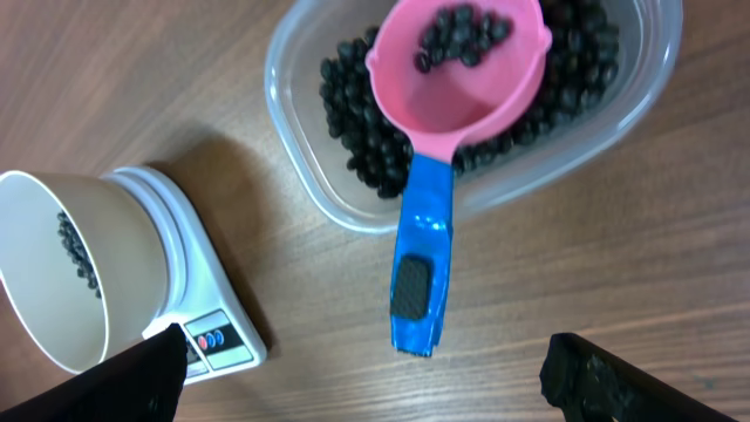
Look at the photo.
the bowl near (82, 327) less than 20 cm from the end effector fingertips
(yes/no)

No

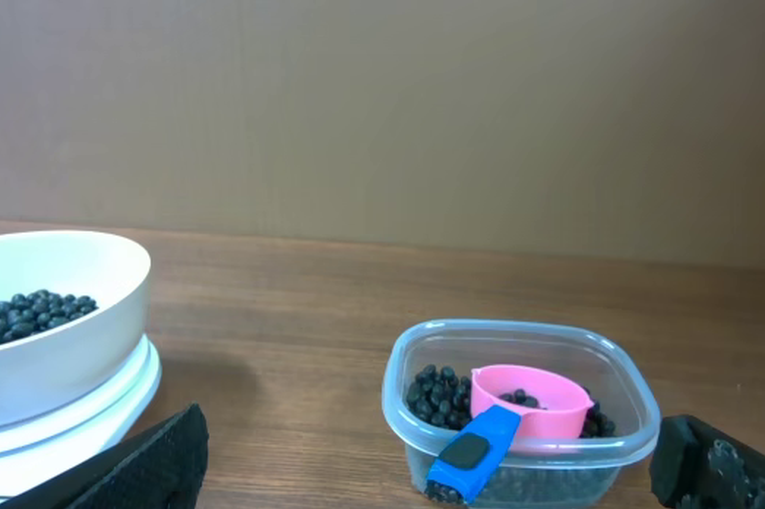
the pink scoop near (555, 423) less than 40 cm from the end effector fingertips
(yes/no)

Yes

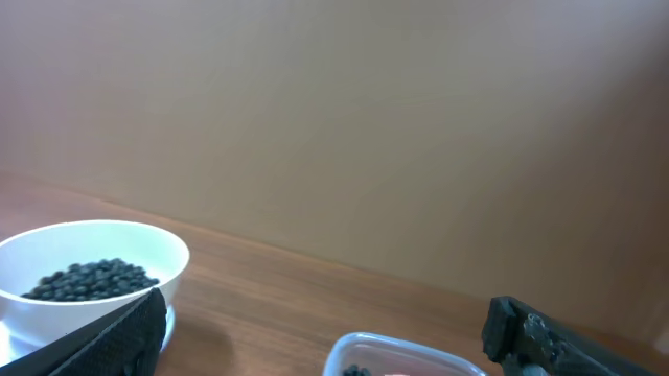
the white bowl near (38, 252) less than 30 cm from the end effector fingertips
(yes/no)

No

